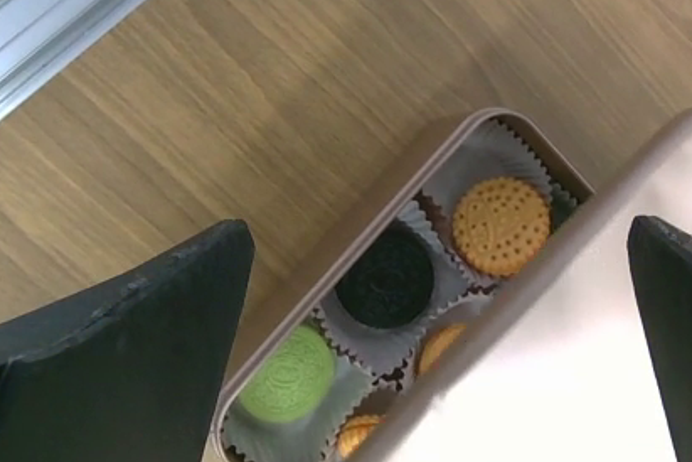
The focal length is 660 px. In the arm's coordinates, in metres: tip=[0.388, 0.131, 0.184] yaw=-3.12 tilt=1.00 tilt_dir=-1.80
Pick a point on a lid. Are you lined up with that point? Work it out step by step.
Lid: pixel (527, 449)
Going straight down, the gripper lands at: (308, 220)
Gap right in the picture ≈ 0.037 m
Gap up in the picture ≈ -0.062 m
Picture right, in the arm's axes = (cos(yaw), sin(yaw)) = (cos(-3.12), sin(-3.12)) = (-1.000, -0.022)
Picture up, in the arm's axes = (-sin(yaw), cos(yaw)) = (0.022, -1.000)
Move = gap right · picture right + gap up · picture up = 0.037 · (-1.000, -0.022) + (-0.062) · (0.022, -1.000) = (-0.038, 0.061) m
Goal = tip + move = (0.388, 0.131) + (-0.038, 0.061) = (0.350, 0.192) m
Length of the move = √((-0.038)² + 0.061²) = 0.072 m
Lined up (within 0.02 m)? 0.072 ≥ 0.02, so no
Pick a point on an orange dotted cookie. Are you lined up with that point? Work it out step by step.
Orange dotted cookie: pixel (500, 220)
Going straight down, the gripper lands at: (308, 220)
Gap right in the picture ≈ 0.087 m
Gap up in the picture ≈ -0.001 m
Picture right, in the arm's axes = (cos(yaw), sin(yaw)) = (cos(-3.12), sin(-3.12)) = (-1.000, -0.022)
Picture up, in the arm's axes = (-sin(yaw), cos(yaw)) = (0.022, -1.000)
Move = gap right · picture right + gap up · picture up = 0.087 · (-1.000, -0.022) + (-0.001) · (0.022, -1.000) = (-0.087, -0.001) m
Goal = tip + move = (0.388, 0.131) + (-0.087, -0.001) = (0.301, 0.130) m
Length of the move = √((-0.087)² + (-0.001)²) = 0.087 m
Lined up (within 0.02 m)? 0.087 ≥ 0.02, so no
